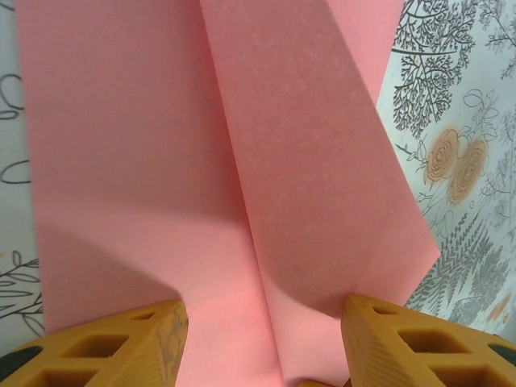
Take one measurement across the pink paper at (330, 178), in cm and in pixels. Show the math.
Actual span ≈ 3.9 cm
Edges: (244, 198), (397, 164)
Span in the image = √((397 - 244)² + (198 - 164)²) = 157 px
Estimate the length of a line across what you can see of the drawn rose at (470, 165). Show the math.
Actual span ≈ 3.9 cm
Edges: (451, 202), (484, 141)
Span in the image = √((484 - 451)² + (202 - 141)²) = 69 px
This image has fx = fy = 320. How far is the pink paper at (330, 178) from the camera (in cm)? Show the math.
Depth = focal length × actual span / span in the image = 320 × 3.9 / 157 = 7.9 cm
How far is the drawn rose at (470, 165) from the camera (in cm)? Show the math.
Depth = focal length × actual span / span in the image = 320 × 3.9 / 69 = 18.1 cm
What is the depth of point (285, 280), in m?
0.09
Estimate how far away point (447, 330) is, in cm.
6.8
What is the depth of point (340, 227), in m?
0.09
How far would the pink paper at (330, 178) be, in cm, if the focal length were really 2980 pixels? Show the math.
Depth = focal length × actual span / span in the image = 2980 × 3.9 / 157 = 74.0 cm
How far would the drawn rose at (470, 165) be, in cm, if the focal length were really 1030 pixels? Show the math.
Depth = focal length × actual span / span in the image = 1030 × 3.9 / 69 = 58.2 cm
